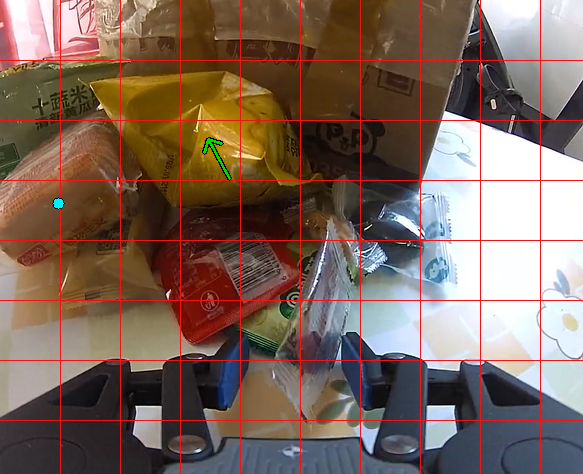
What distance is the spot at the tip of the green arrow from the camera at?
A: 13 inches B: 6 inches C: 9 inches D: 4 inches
B

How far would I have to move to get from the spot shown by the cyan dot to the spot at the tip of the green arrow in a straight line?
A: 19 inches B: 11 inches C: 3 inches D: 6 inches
C

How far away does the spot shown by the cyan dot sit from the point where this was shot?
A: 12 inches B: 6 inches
B

